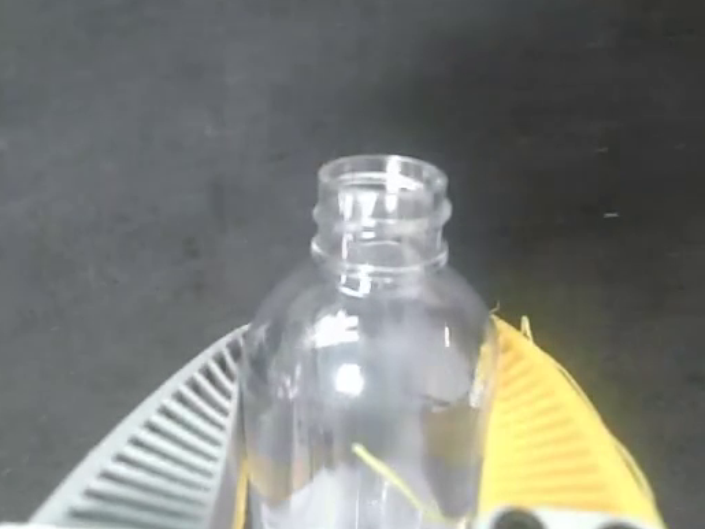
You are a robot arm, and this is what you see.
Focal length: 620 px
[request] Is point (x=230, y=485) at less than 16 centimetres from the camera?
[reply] Yes
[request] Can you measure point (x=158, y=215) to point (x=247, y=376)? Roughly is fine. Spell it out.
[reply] Six centimetres
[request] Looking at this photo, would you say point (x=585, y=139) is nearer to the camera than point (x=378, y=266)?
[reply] No
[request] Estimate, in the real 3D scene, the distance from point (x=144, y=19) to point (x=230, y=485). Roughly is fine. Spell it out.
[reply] Ten centimetres
